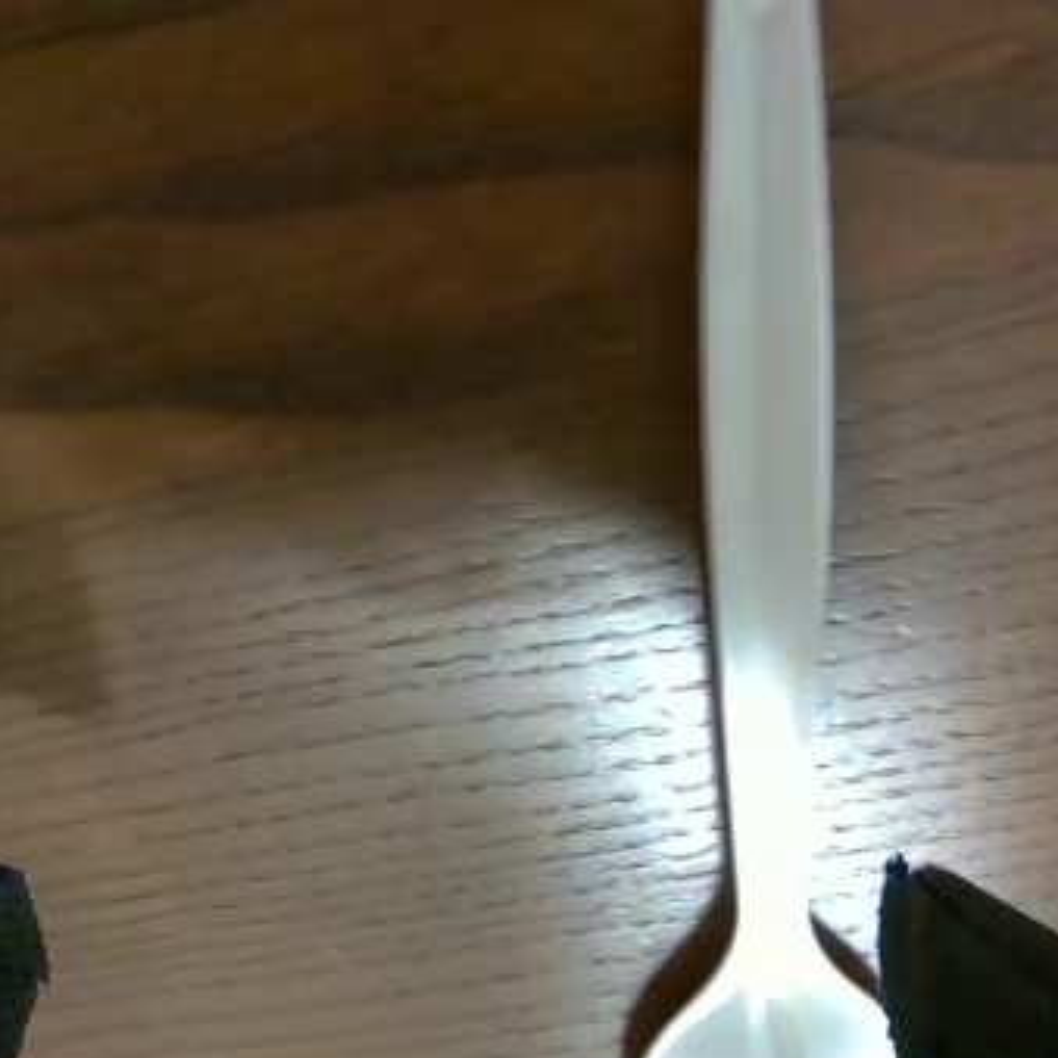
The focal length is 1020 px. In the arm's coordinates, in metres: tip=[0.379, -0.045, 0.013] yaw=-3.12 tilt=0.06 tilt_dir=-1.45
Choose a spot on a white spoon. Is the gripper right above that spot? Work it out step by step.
White spoon: pixel (772, 1050)
Where the gripper would land: (439, 768)
Offset right in the picture ≈ 0.045 m
Offset up in the picture ≈ -0.044 m
Picture right, in the arm's axes = (cos(yaw), sin(yaw)) = (cos(-3.12), sin(-3.12)) = (-1.000, -0.022)
Picture up, in the arm's axes = (-sin(yaw), cos(yaw)) = (0.022, -1.000)
Move = offset right × picture right + offset up × picture up = 0.045 × (-1.000, -0.022) + (-0.044) × (0.022, -1.000) = (-0.046, 0.043) m
Goal = tip + move = (0.379, -0.045) + (-0.046, 0.043) = (0.333, -0.002) m
Length of the move = √((-0.046)² + 0.043²) = 0.063 m
Lined up (within 0.02 m)? 0.063 ≥ 0.02, so no
